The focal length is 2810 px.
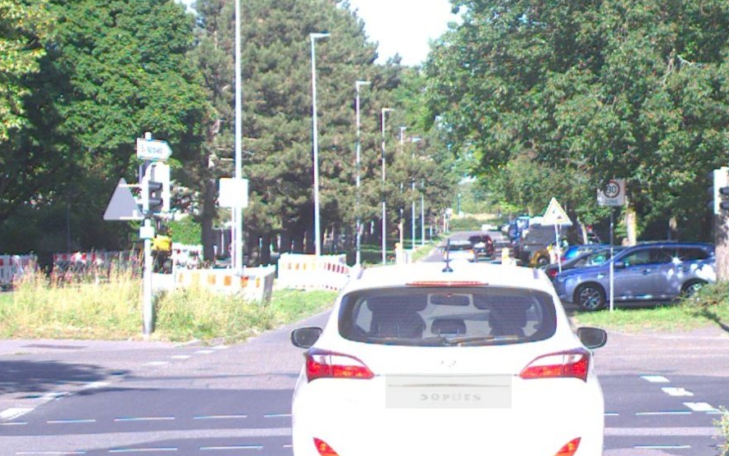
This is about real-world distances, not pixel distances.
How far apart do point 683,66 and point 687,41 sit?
209cm

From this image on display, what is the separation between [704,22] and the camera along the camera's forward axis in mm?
55704

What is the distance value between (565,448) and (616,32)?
42.7 meters

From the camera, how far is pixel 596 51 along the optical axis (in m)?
58.0

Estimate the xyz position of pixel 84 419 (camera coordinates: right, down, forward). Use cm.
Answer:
(-260, 177, 2623)

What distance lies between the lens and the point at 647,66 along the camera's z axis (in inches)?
2168

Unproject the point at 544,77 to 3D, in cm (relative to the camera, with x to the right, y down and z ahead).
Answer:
(383, -318, 5991)

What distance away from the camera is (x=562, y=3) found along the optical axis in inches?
2289

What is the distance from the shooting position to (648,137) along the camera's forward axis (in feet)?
192

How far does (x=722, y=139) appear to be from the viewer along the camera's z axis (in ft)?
186

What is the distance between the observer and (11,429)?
25456 millimetres

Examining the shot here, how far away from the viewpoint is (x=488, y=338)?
49.3 ft

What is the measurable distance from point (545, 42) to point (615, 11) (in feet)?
5.06

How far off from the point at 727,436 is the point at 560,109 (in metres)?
34.7

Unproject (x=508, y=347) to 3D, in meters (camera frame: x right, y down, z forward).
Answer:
(0.77, 0.63, 14.98)

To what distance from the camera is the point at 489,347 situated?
49.1 feet
